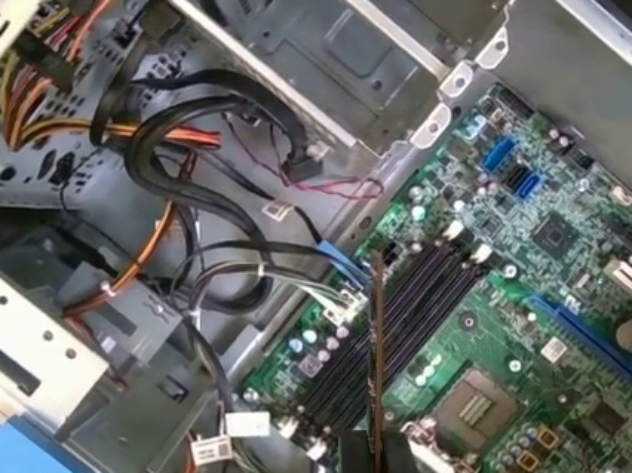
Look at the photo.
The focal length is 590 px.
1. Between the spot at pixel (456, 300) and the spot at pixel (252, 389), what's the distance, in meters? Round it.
0.13 metres
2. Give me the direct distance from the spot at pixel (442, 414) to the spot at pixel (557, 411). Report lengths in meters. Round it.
0.07 metres
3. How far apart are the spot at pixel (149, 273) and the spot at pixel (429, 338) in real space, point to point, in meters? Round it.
0.17 metres
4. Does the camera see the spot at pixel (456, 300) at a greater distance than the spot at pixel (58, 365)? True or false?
true
